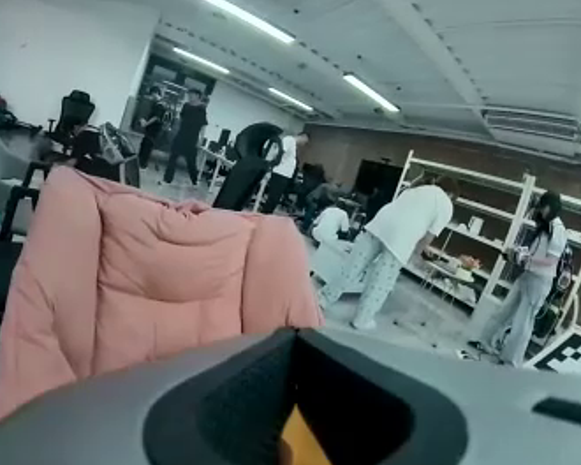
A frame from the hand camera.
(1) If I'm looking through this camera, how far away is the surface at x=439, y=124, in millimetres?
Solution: 4181 millimetres.
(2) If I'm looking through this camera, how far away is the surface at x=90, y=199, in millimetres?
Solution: 481 millimetres.
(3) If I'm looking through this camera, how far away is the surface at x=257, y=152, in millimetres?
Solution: 996 millimetres.
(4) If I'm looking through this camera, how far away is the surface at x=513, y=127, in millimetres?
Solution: 2850 millimetres.
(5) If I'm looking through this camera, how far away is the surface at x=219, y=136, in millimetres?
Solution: 4799 millimetres.
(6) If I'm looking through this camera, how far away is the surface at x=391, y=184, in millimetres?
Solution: 4553 millimetres.
